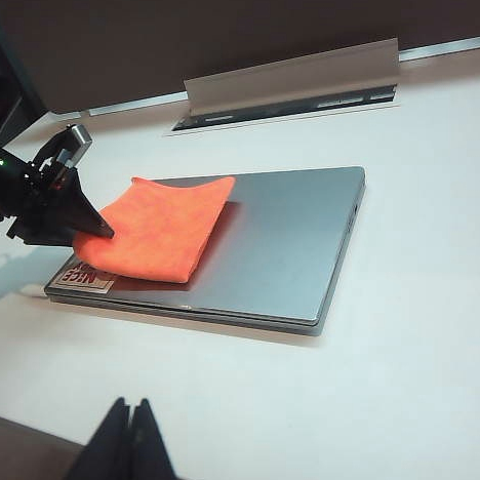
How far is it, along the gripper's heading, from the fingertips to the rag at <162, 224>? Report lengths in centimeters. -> 40.5 cm
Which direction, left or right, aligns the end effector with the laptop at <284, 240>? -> right
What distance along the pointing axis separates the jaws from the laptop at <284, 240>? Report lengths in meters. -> 0.338 m
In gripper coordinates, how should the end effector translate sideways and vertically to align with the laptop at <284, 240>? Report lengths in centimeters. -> right: 11.0 cm; down: 16.6 cm
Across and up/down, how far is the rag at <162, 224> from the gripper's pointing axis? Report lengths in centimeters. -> left: 1.7 cm; down: 18.7 cm
